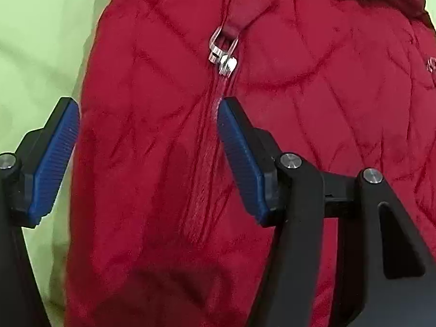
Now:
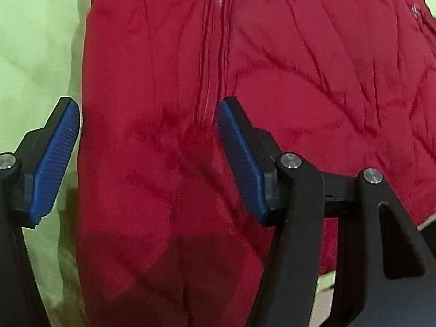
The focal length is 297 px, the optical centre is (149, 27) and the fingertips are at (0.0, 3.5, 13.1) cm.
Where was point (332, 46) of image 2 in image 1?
[339, 137]
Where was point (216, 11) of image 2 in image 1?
[213, 116]
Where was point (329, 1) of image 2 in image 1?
[339, 82]
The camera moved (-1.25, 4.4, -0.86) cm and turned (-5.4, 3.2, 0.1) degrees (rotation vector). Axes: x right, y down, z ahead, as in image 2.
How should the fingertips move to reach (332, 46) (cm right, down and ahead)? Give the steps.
Match in image 1: (339, 137)
Lens distortion: too large to triangulate
Depth by eye ~ 18.5 cm
Right of the camera ~ 13.3 cm
Down from the camera ~ 1.4 cm
Offset = (right, down, depth) - fingertips = (13.3, 1.4, 18.5) - (0.0, 3.5, 13.1) = (13.3, -2.1, 5.4) cm
Between the fingers? no
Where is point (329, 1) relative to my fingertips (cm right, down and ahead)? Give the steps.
Match in image 1: (339, 82)
Lens distortion: too large to triangulate
Depth by eye ~ 20.8 cm
Right of the camera ~ 14.7 cm
Down from the camera ~ -2.1 cm
Offset = (right, down, depth) - fingertips = (14.7, -2.1, 20.8) - (0.0, 3.5, 13.1) = (14.7, -5.6, 7.7) cm
Between the fingers? no
